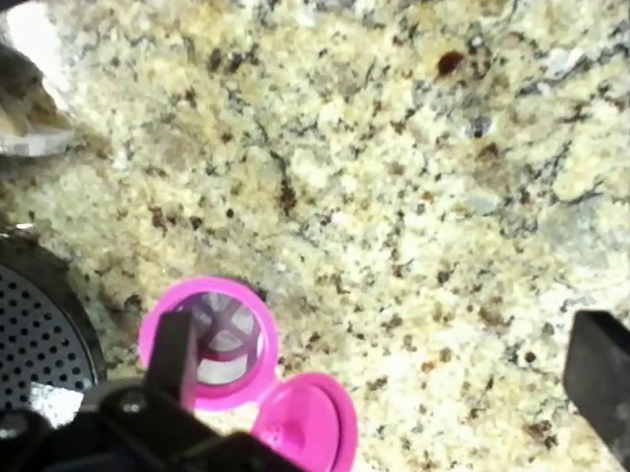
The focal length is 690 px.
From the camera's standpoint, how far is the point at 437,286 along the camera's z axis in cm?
29.4

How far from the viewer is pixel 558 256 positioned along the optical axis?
29.2cm

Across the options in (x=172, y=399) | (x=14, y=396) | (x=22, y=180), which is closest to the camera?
(x=172, y=399)

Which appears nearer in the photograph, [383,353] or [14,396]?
[14,396]

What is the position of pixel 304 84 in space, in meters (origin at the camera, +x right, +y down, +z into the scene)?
(-0.005, -0.061, 0.281)

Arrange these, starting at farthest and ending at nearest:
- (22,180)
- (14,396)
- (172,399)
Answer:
(22,180), (14,396), (172,399)

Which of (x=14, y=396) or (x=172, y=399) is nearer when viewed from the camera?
(x=172, y=399)

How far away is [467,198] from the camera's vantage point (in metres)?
0.288

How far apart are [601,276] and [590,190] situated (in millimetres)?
36

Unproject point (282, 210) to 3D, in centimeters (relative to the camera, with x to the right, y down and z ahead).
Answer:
(-1.4, -1.1, 28.9)

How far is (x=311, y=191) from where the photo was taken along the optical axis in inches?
11.35

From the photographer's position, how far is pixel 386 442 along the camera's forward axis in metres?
0.305

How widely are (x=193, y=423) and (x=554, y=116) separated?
0.223m

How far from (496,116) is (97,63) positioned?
0.163 m

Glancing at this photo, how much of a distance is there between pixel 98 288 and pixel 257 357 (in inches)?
3.26

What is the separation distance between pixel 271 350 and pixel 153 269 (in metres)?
0.069

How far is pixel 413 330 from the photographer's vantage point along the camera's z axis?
0.975ft

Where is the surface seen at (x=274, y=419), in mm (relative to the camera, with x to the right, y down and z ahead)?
(-14, 63, 234)

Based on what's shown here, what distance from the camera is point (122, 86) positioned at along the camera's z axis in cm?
28.2

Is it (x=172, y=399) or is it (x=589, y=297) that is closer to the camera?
(x=172, y=399)

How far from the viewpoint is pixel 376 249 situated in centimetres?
29.2

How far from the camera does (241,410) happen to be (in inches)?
11.87

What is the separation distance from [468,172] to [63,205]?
17.0 cm
